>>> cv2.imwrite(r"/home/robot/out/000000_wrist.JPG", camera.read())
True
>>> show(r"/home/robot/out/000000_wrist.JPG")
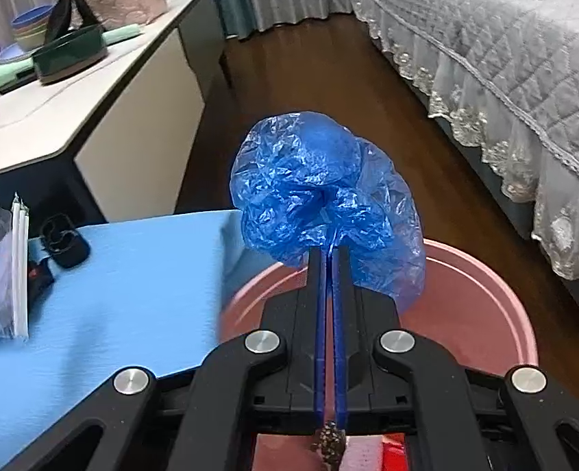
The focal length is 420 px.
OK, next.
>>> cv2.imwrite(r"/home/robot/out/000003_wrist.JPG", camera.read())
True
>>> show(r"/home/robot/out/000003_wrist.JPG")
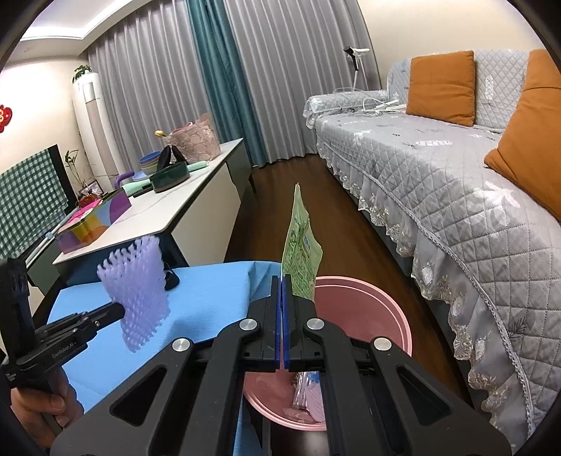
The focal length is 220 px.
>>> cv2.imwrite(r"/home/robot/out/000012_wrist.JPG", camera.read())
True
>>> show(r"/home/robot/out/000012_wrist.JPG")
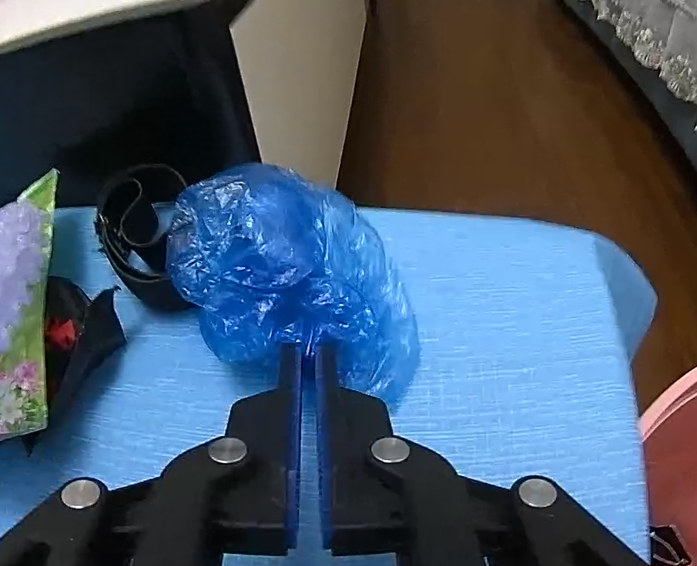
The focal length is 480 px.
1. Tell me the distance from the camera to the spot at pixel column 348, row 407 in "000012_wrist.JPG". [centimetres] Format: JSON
{"value_cm": 10}
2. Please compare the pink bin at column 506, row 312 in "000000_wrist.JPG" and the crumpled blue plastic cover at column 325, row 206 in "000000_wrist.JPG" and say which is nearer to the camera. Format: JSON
{"value": "crumpled blue plastic cover"}
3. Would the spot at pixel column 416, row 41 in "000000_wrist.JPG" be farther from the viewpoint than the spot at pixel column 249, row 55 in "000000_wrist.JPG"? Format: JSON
{"value": false}
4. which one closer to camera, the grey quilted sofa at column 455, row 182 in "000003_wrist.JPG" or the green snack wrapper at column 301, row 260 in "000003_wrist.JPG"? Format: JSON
{"value": "green snack wrapper"}
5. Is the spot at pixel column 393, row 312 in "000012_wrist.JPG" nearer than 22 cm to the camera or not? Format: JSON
{"value": true}
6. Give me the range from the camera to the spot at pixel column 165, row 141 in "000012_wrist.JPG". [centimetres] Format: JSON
{"value_cm": 18}
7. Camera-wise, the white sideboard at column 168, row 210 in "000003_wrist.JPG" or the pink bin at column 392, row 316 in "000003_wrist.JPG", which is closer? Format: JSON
{"value": "pink bin"}
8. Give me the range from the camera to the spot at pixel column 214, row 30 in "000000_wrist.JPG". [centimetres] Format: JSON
{"value_cm": 123}
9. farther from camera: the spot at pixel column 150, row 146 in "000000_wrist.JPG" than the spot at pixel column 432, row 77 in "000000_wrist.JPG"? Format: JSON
{"value": false}
